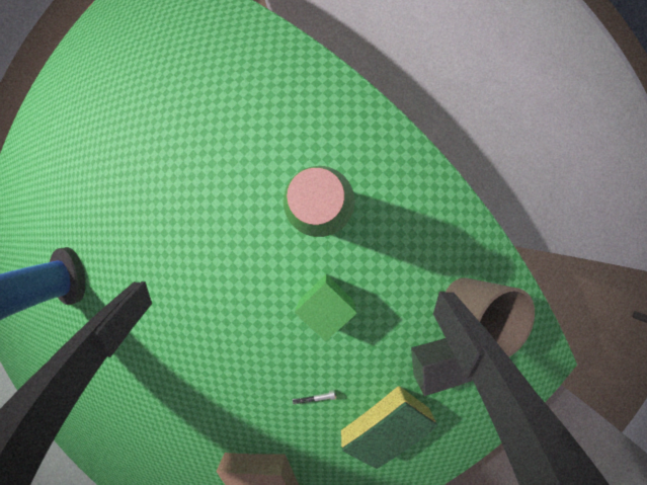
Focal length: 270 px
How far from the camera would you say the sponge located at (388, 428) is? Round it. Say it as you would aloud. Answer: ten inches
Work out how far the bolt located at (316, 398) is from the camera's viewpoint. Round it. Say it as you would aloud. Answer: eleven inches
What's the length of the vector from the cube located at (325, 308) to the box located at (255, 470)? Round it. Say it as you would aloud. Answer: eleven inches
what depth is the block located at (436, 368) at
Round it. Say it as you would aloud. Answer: ten inches
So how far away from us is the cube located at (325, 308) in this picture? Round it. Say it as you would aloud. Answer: ten inches
